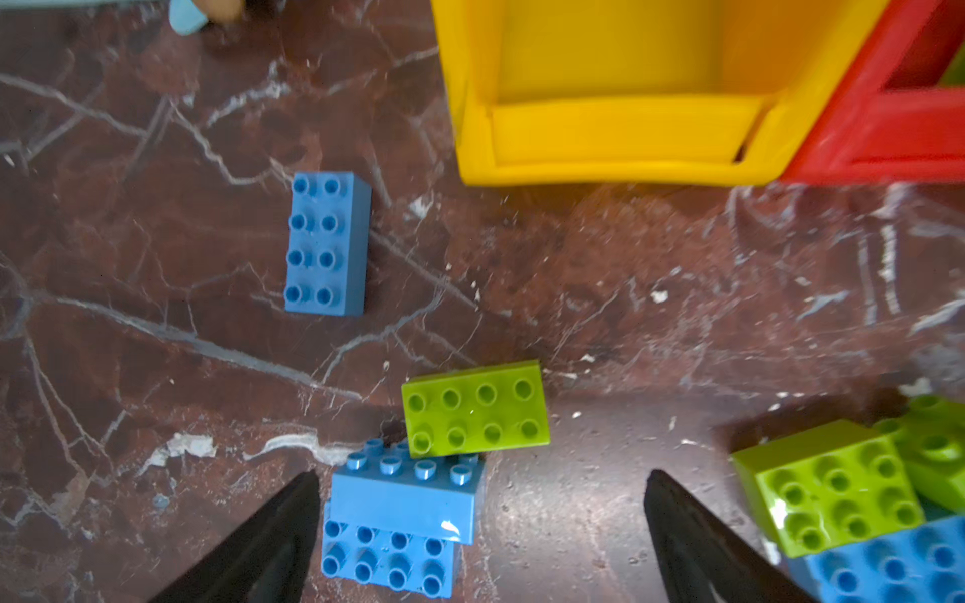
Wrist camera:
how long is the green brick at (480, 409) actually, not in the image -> Approx. 6.4 centimetres
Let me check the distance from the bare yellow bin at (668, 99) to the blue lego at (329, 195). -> Approx. 14.3 centimetres
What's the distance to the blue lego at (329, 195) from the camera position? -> Approx. 15.9 centimetres
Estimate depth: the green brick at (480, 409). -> Approx. 15.1 centimetres
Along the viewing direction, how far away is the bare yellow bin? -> Approx. 11.6 centimetres
